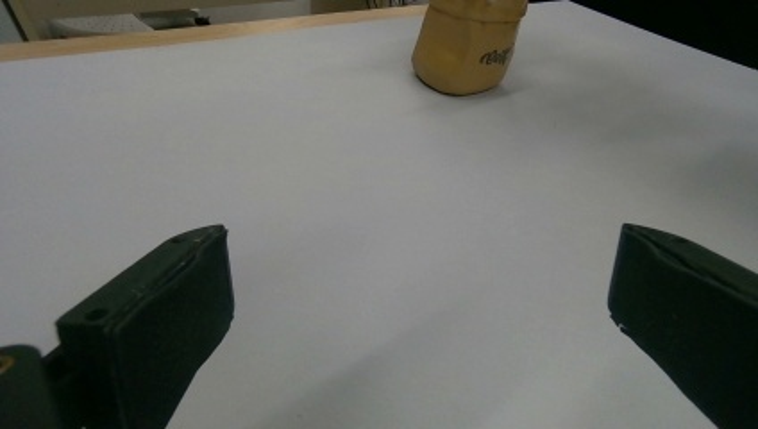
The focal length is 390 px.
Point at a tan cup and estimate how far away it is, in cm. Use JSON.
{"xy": [469, 27], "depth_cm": 28.8}
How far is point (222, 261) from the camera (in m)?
0.083
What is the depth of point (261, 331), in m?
0.154
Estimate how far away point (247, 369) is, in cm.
14.3
